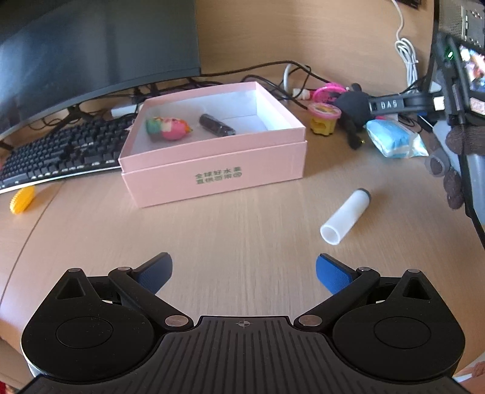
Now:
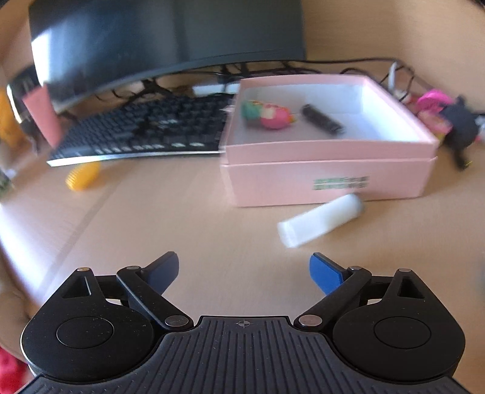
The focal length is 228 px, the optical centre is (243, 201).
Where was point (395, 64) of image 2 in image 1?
[289, 65]
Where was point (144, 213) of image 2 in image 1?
[71, 224]
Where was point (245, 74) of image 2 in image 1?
[154, 93]
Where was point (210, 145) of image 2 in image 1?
hidden
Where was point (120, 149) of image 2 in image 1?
[50, 173]
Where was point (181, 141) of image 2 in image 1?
[98, 160]
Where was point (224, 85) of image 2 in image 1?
[137, 106]
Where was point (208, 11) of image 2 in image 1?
[119, 40]
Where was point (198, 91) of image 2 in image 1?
[115, 113]
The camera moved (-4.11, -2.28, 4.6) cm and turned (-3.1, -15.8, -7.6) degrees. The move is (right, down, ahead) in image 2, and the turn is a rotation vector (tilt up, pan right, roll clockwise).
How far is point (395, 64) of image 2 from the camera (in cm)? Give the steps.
Match in image 1: (289, 65)
Lens distortion: too large to triangulate
Estimated depth ≈ 27.4 cm
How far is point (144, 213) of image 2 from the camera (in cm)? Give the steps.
Match in image 1: (71, 224)
Lens distortion: too large to triangulate
Estimated depth ≈ 23.4 cm
